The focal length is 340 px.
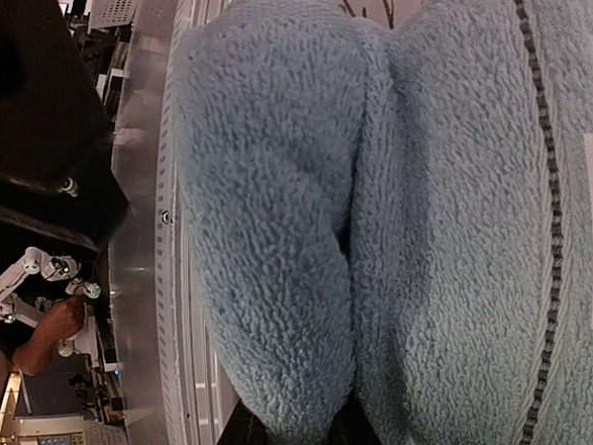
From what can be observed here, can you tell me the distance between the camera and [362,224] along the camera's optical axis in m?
0.070

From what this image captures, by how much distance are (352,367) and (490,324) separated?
0.102 ft

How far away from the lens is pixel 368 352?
2.78 inches

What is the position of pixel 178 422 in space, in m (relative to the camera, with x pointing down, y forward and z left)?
(0.169, 0.247, 0.100)

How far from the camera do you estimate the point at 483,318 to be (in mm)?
62

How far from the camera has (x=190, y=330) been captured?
217mm

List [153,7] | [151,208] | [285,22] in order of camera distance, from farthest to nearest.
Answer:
[153,7], [151,208], [285,22]

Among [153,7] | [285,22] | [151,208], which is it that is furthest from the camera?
[153,7]

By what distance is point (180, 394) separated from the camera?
235 millimetres

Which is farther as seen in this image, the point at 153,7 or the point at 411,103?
the point at 153,7

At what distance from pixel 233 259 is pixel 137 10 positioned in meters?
0.755

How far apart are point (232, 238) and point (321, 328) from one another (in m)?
0.025

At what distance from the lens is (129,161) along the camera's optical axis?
41.4 cm

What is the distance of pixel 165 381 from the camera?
27.3 centimetres

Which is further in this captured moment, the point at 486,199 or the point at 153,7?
the point at 153,7

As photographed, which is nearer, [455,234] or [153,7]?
[455,234]

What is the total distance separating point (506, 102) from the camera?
5.8 cm

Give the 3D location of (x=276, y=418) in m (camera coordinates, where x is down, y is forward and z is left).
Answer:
(0.042, 0.066, 0.004)

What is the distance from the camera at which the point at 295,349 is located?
6.4 centimetres

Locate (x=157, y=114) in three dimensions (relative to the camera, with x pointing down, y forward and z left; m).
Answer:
(-0.104, 0.305, 0.135)

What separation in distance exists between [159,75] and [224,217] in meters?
0.322

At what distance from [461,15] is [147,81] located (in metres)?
0.387

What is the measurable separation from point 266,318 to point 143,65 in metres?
0.461
